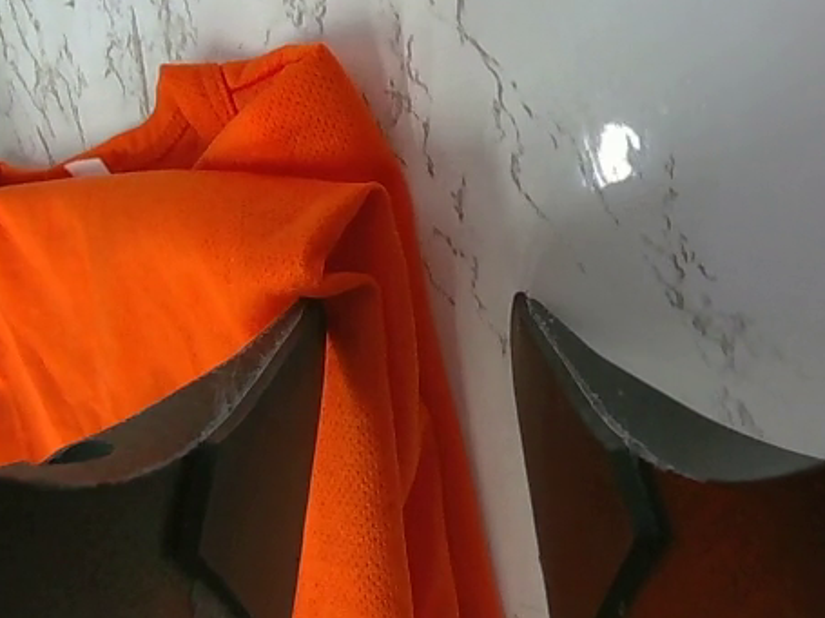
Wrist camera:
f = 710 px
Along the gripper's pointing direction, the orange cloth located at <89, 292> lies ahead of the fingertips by 3.9 centimetres.
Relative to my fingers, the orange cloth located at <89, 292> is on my left.
